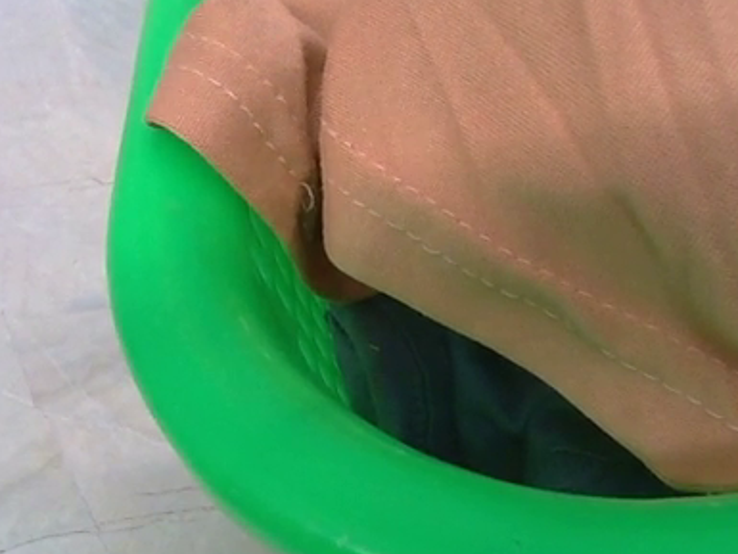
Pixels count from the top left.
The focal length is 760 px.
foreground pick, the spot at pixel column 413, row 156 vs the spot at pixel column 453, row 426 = spot at pixel column 413, row 156
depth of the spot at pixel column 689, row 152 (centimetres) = 8
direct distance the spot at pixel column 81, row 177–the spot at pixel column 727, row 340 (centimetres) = 23
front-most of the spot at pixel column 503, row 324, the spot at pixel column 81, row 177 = spot at pixel column 503, row 324
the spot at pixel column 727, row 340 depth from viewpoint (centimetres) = 9
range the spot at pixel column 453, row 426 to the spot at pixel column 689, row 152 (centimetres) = 6
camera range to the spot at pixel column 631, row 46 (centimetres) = 9
